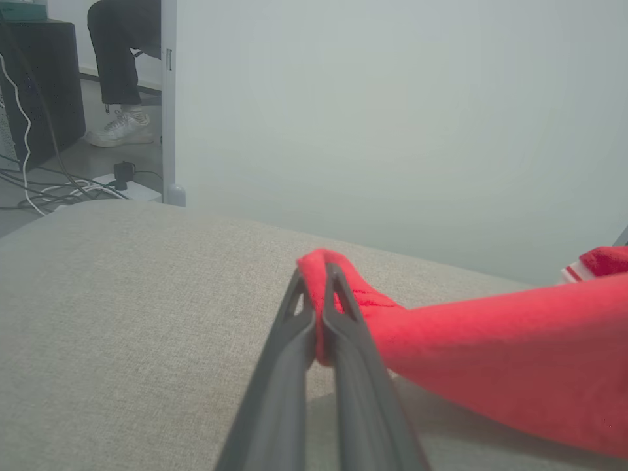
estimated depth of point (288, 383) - 6.5 cm
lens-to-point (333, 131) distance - 61.2 cm
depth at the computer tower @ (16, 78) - 76.7 cm
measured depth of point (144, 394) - 19.4 cm
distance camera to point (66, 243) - 30.6 cm
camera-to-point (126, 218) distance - 36.1 cm
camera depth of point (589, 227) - 65.2 cm
